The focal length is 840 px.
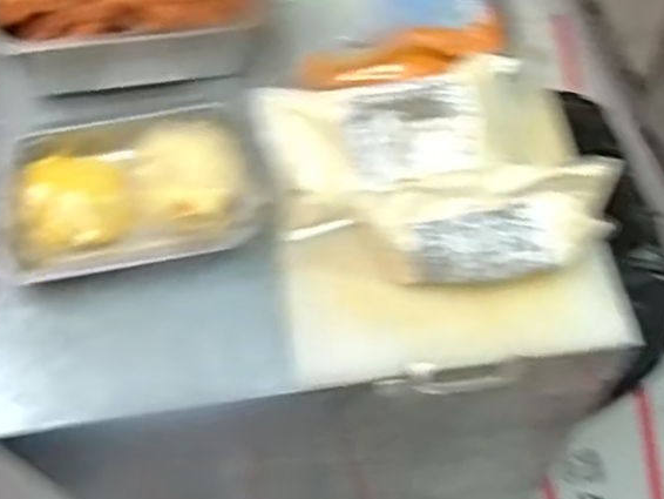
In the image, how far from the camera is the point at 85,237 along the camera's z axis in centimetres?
80.5

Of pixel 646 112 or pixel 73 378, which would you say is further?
pixel 646 112

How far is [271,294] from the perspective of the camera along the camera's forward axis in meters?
0.789

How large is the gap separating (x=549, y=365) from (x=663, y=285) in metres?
0.312

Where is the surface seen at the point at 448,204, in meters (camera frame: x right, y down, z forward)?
(0.105, -0.040, 0.756)

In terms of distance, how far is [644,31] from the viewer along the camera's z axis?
1.550 m

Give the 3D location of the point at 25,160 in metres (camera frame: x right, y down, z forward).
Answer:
(-0.310, -0.090, 0.834)

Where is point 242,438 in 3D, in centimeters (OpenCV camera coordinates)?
(-14.6, 30.6, 135.1)

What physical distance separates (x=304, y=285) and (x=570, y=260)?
24.4 centimetres

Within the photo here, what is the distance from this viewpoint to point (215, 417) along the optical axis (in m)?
1.350

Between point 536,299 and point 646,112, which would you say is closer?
point 536,299

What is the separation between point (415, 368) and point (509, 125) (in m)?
0.262

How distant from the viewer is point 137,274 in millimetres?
800

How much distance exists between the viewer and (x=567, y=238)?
30.03 inches

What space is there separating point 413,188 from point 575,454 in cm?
86.7

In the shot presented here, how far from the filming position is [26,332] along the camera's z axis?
77.0 cm

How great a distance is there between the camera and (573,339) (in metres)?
0.753

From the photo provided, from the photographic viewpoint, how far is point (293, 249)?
30.96 inches

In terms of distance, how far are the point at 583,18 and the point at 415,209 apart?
1231 mm

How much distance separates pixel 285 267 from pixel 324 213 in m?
0.063
